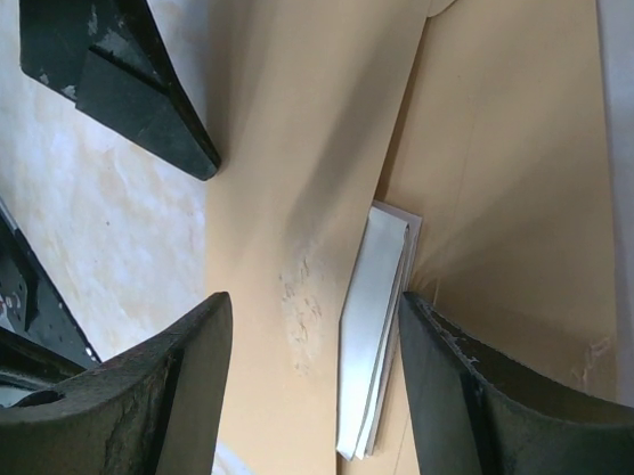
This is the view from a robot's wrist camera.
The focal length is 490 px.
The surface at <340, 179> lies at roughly 0.157 m from the camera.
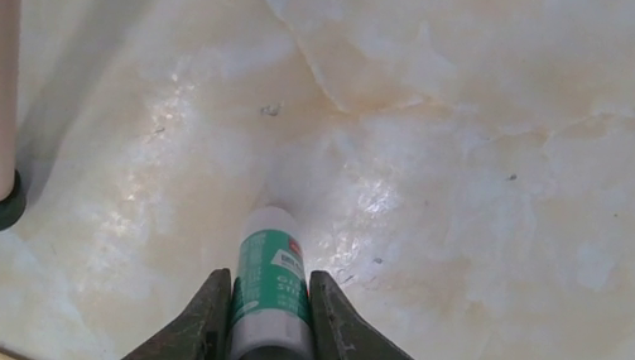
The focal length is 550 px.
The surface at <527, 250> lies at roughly 0.202 m from the camera.
